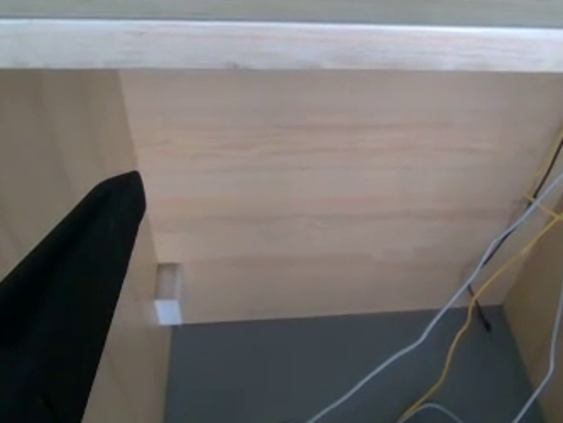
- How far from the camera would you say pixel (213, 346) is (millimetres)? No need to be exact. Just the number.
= 1111
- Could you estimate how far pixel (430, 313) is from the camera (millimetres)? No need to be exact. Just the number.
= 1170
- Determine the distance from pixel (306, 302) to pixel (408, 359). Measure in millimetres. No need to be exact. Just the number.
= 232
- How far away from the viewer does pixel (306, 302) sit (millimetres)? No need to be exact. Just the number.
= 1125
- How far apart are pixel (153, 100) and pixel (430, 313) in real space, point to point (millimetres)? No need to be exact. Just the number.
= 736
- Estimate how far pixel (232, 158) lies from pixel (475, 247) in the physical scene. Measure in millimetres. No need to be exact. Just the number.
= 513
